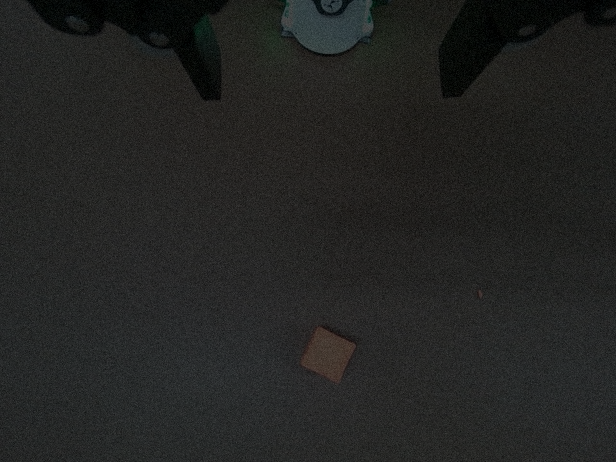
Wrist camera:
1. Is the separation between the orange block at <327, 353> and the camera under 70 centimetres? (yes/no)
Yes
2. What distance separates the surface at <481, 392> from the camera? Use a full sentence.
From the viewpoint of this photo, the surface at <481, 392> is 58.3 centimetres away.
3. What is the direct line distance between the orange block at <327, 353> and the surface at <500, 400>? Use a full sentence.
The real-world distance between the orange block at <327, 353> and the surface at <500, 400> is approximately 29.0 centimetres.
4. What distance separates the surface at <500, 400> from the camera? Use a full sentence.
In camera coordinates, the surface at <500, 400> has a depth of 58.1 centimetres.
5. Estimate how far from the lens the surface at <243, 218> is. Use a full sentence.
The surface at <243, 218> has a depth from the camera of 64.9 centimetres.
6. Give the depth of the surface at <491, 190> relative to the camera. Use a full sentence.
In camera coordinates, the surface at <491, 190> has a depth of 68.3 centimetres.
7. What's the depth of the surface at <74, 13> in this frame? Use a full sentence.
The estimated depth of the surface at <74, 13> from the camera is 9.1 centimetres.
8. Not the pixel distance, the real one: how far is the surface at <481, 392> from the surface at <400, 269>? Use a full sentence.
The real-world distance between the surface at <481, 392> and the surface at <400, 269> is approximately 22.7 centimetres.
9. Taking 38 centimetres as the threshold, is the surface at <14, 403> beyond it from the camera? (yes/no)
Yes
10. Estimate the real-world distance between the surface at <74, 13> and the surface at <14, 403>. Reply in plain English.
Straight-line distance, the surface at <74, 13> to the surface at <14, 403>: 67.4 centimetres.
